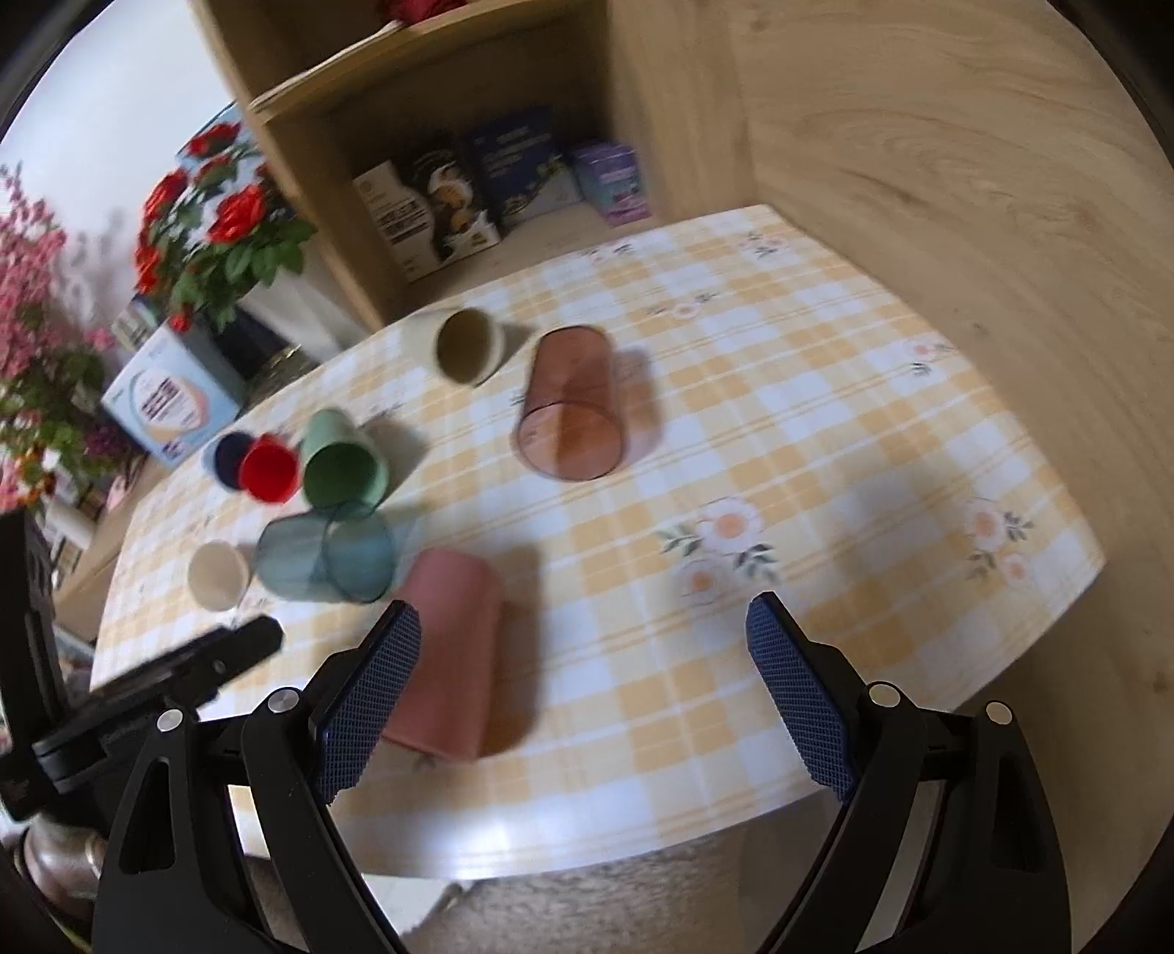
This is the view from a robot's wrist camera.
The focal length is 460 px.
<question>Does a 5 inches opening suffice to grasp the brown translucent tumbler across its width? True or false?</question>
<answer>True</answer>
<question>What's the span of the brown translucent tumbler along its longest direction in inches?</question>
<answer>4.2</answer>
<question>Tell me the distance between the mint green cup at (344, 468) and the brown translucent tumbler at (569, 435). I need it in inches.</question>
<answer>8.2</answer>
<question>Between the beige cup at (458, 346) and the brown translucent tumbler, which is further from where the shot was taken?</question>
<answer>beige cup</answer>
